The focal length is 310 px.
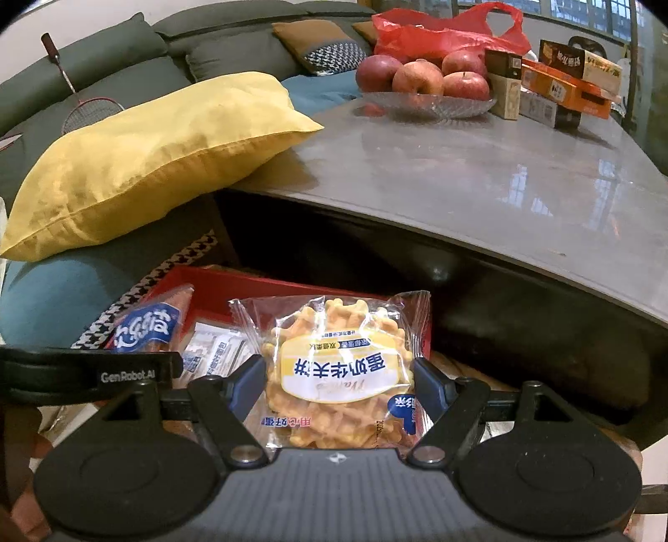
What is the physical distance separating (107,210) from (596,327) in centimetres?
42.2

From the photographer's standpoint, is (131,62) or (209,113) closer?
(209,113)

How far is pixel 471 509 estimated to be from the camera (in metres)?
0.040

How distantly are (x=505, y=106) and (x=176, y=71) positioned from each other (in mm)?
1060

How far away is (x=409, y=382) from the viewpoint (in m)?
0.126

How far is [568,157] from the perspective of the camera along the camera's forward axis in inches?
11.56

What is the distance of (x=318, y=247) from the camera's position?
29.8 centimetres

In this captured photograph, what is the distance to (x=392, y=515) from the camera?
41 millimetres

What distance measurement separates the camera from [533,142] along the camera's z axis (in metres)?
0.333

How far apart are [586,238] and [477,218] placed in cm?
9.3

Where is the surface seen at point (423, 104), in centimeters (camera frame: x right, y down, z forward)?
(12.4, -26.4, 37.4)

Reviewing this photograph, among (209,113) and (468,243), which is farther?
(209,113)

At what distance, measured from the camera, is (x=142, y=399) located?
0.233 feet

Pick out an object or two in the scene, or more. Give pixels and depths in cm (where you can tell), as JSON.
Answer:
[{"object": "grey table", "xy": [479, 166], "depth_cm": 27.1}, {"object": "yellow cushion", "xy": [158, 154], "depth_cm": 21.9}, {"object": "clear waffle packet", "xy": [338, 367]}, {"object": "tofu packet", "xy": [150, 325], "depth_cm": 19.0}, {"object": "red bag", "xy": [442, 33], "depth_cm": 39.1}]

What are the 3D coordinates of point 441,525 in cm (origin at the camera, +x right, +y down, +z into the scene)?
(1.7, 3.8, 3.7)

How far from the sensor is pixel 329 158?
310 millimetres

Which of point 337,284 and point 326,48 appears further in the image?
point 326,48

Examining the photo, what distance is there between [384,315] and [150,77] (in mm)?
1110
